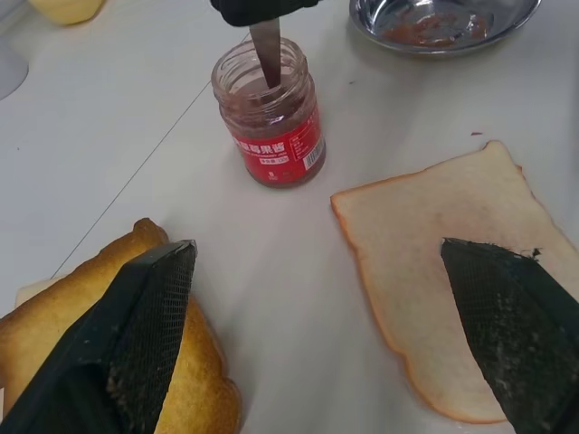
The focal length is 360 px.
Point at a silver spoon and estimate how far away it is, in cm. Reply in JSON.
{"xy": [268, 56], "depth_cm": 18.7}
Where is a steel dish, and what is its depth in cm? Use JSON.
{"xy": [444, 23], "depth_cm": 29.4}
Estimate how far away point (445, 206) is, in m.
0.210
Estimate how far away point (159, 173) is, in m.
0.289
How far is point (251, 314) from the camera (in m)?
0.212
